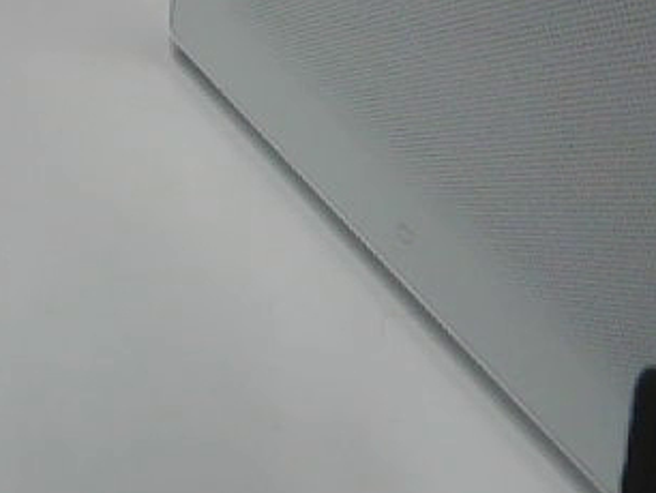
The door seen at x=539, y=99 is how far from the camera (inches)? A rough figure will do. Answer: 13 in
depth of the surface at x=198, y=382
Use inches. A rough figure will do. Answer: 15 in
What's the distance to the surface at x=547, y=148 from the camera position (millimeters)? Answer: 332 mm
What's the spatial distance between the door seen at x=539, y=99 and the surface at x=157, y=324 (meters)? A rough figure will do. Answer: 0.16 m
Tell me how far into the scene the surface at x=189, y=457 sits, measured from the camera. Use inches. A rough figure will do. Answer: 14 in
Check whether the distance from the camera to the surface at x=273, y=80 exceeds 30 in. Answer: nope
